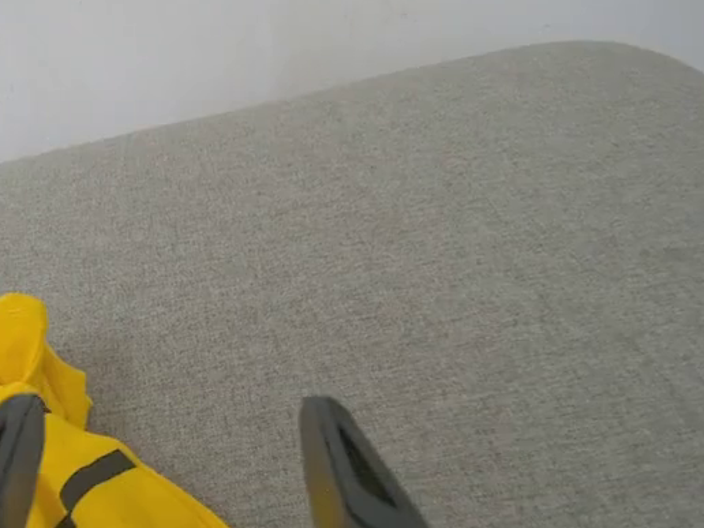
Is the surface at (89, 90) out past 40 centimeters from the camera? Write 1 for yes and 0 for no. 1
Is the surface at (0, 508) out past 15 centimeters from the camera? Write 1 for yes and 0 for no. 0
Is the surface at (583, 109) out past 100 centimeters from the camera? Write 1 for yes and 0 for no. 0
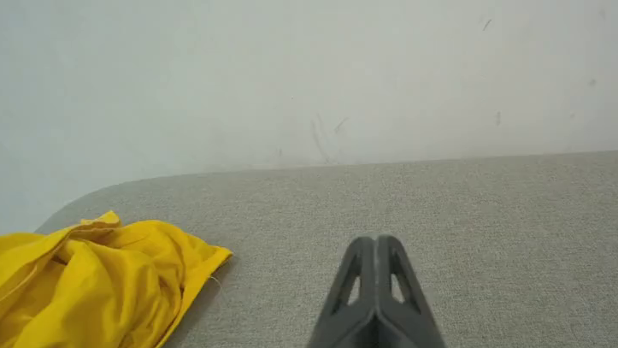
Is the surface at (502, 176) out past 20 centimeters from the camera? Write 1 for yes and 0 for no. 1
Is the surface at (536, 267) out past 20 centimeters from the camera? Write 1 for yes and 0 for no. 1
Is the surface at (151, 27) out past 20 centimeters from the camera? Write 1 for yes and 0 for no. 1
